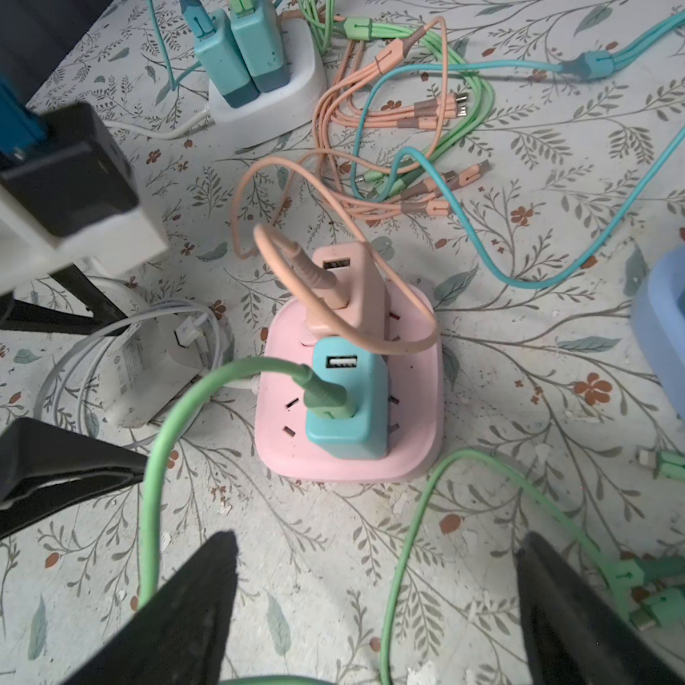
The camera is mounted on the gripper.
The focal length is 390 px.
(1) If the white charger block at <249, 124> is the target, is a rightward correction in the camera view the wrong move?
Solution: Yes.
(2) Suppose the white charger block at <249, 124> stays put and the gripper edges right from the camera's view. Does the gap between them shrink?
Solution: No.
